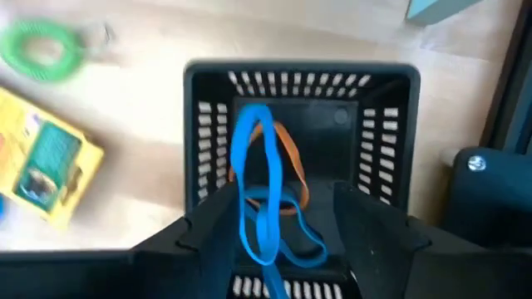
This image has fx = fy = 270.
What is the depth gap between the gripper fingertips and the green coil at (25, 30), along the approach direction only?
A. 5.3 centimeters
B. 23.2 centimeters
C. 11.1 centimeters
C.
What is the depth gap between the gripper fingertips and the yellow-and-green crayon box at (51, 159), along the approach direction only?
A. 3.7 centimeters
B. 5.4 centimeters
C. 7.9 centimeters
C.
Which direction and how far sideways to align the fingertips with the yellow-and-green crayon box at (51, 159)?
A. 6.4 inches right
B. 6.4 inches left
B.
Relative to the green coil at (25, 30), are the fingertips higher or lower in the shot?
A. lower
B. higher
A.
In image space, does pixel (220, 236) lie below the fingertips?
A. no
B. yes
B.
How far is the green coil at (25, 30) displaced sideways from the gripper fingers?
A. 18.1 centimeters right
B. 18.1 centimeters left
B.
